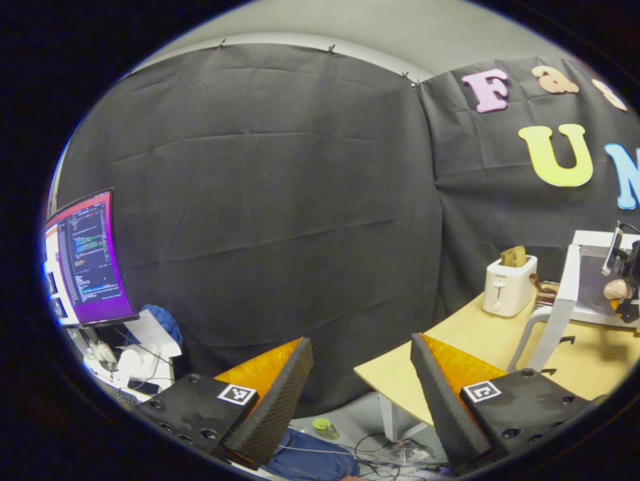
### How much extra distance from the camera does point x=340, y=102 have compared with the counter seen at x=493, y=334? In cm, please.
33 centimetres.

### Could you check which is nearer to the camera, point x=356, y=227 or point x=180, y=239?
Point x=180, y=239.

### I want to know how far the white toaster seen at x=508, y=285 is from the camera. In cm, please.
42 centimetres.

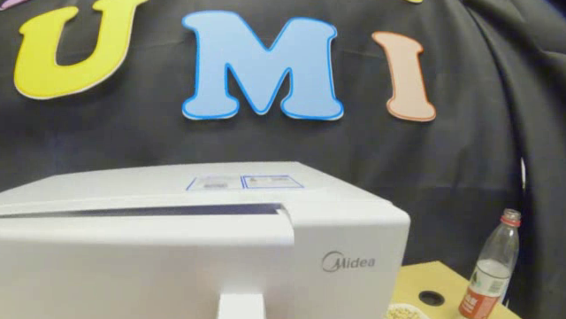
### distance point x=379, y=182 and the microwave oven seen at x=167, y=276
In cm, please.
60 centimetres.

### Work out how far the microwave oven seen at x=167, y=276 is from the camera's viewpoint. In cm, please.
13 centimetres.

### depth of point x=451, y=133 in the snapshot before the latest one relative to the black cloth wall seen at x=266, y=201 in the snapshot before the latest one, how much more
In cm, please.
19 centimetres.

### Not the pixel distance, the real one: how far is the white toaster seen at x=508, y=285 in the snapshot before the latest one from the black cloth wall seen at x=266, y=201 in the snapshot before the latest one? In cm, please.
79 centimetres.

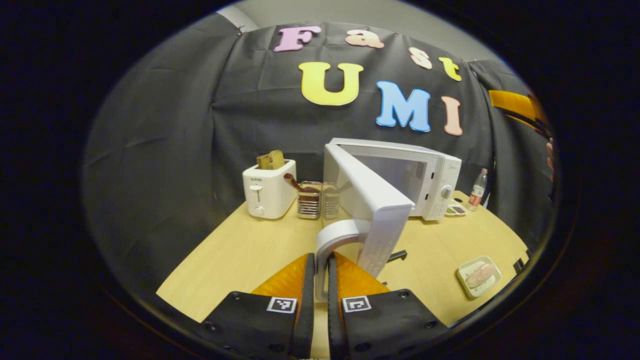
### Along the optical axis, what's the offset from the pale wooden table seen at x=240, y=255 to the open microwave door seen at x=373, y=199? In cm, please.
-22 centimetres.

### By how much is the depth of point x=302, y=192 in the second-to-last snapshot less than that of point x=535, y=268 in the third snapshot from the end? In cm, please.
26 centimetres.

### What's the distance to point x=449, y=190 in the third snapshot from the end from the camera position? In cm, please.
93 centimetres.

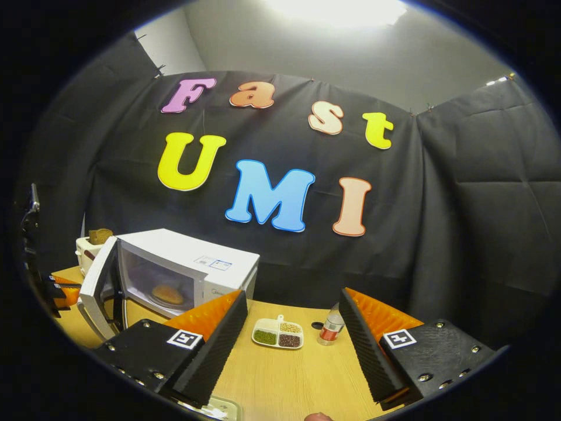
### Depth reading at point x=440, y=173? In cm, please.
61 centimetres.

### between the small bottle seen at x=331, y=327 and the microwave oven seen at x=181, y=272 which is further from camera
The small bottle.

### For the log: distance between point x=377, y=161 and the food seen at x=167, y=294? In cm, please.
110 centimetres.

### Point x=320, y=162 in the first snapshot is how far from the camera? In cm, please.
70 centimetres.

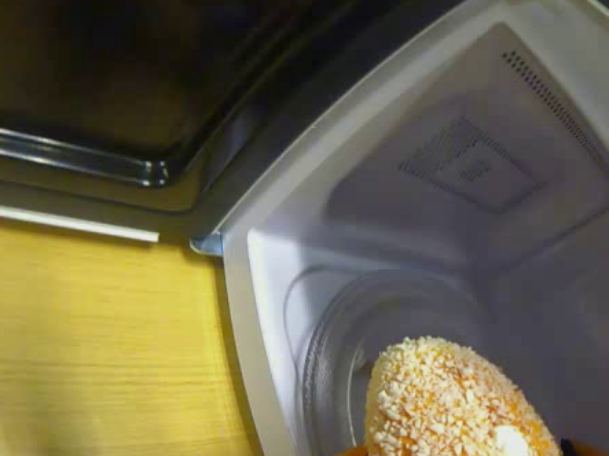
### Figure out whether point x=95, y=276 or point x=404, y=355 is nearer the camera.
Point x=404, y=355.

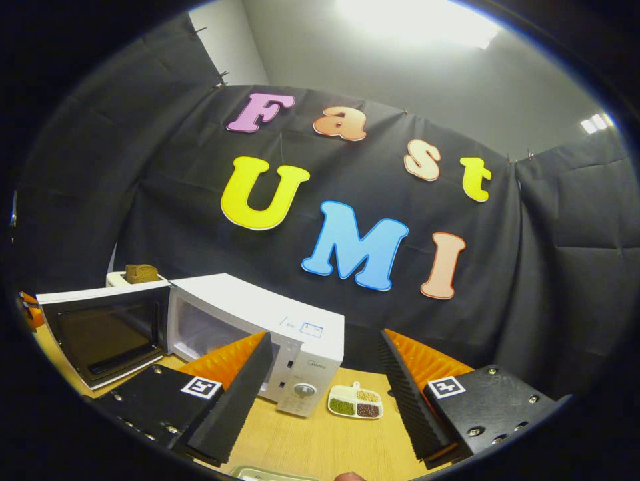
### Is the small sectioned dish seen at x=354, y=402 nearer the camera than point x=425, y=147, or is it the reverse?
The small sectioned dish seen at x=354, y=402.

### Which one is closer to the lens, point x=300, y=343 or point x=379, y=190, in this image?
Point x=300, y=343.

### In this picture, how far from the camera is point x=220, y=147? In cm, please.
84 centimetres.

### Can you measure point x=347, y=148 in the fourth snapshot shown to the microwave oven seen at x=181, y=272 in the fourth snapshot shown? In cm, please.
91 centimetres.

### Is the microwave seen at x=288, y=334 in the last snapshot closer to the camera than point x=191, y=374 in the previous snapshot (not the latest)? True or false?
False.

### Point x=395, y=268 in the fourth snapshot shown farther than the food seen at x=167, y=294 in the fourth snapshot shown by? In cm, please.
34 centimetres.

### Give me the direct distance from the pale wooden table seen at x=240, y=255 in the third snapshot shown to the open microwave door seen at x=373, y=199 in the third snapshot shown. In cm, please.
38 centimetres.

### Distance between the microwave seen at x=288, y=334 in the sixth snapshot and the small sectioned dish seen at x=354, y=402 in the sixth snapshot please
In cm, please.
36 centimetres.

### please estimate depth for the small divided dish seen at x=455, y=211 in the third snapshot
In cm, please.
53 centimetres.

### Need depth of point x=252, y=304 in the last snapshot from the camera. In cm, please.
47 centimetres.

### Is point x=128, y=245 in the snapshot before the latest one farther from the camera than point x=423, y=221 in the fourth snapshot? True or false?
False.

